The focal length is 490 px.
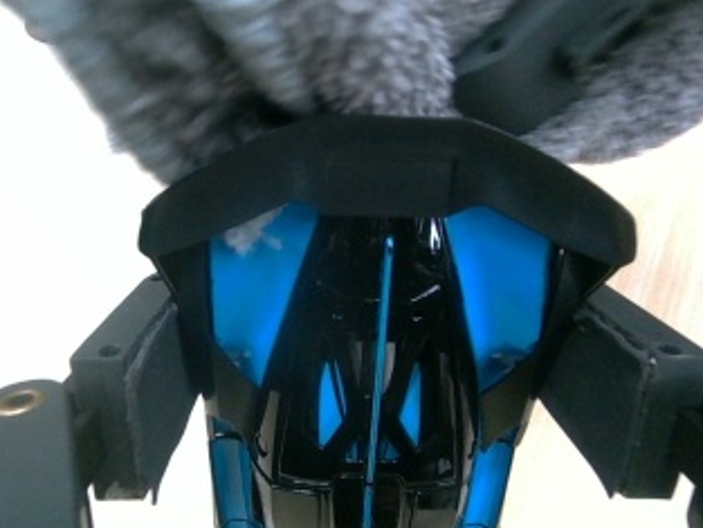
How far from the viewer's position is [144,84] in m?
0.071

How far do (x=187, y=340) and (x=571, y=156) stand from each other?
0.256 ft

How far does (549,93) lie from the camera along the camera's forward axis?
0.294 ft

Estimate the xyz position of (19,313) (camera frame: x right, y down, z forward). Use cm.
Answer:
(-14.1, 2.1, 19.7)

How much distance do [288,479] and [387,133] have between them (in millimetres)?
56

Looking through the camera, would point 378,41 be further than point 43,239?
No

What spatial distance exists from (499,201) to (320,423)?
0.043m

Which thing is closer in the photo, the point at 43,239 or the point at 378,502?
the point at 378,502

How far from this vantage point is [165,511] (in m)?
0.168

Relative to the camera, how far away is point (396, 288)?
0.076 m

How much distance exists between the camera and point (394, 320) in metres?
0.076

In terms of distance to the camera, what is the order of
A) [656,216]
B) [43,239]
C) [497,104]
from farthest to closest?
[656,216]
[43,239]
[497,104]

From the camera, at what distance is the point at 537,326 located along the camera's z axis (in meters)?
0.076

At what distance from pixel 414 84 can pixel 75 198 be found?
21.2cm

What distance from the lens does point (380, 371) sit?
0.076 m

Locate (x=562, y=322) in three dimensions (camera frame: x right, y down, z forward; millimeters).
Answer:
(32, 9, 77)

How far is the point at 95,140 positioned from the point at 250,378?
232 mm

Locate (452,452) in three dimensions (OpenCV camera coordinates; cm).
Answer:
(1.6, 3.0, 7.8)

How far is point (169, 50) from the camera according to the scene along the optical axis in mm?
69

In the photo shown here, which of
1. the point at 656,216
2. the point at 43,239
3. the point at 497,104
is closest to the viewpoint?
the point at 497,104

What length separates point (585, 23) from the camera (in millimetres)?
82

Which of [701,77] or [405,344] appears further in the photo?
[701,77]

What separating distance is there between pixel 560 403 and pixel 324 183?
1.99 inches
